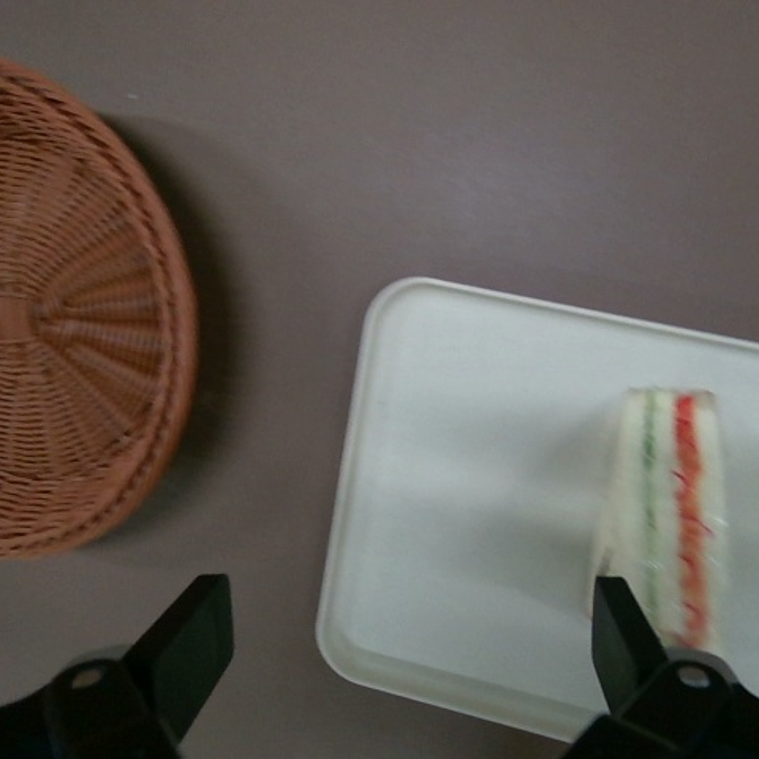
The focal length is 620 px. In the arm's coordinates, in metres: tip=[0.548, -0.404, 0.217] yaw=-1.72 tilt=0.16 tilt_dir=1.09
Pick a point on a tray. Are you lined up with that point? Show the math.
Tray: pixel (490, 460)
Where the gripper would land: (495, 434)
Gap right in the picture: about -0.003 m
Gap up in the picture: about -0.016 m
Picture right, in the arm's axes = (cos(yaw), sin(yaw)) = (cos(-1.72), sin(-1.72)) = (-0.149, -0.989)
Picture up, in the arm's axes = (-sin(yaw), cos(yaw)) = (0.989, -0.149)
Move = gap right * picture right + gap up * picture up = -0.003 * (-0.149, -0.989) + (-0.016) * (0.989, -0.149) = (-0.015, 0.005) m
Target = tip + move = (0.548, -0.404) + (-0.015, 0.005) = (0.533, -0.399) m
Length of the move = sqrt((-0.015)^2 + 0.005^2) = 0.016 m
Lined up (within 0.02 m)? 0.016 < 0.02, so yes
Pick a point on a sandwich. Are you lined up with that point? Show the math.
Sandwich: pixel (672, 508)
Where the gripper would land: (495, 434)
Gap right in the picture: about 0.094 m
Gap up in the picture: about -0.023 m
Picture right, in the arm's axes = (cos(yaw), sin(yaw)) = (cos(-1.72), sin(-1.72)) = (-0.149, -0.989)
Picture up, in the arm's axes = (-sin(yaw), cos(yaw)) = (0.989, -0.149)
Move = gap right * picture right + gap up * picture up = 0.094 * (-0.149, -0.989) + (-0.023) * (0.989, -0.149) = (-0.037, -0.090) m
Target = tip + move = (0.548, -0.404) + (-0.037, -0.090) = (0.511, -0.494) m
Length of the move = sqrt((-0.037)^2 + (-0.090)^2) = 0.097 m
Lined up (within 0.02 m)? 0.097 >= 0.02, so no
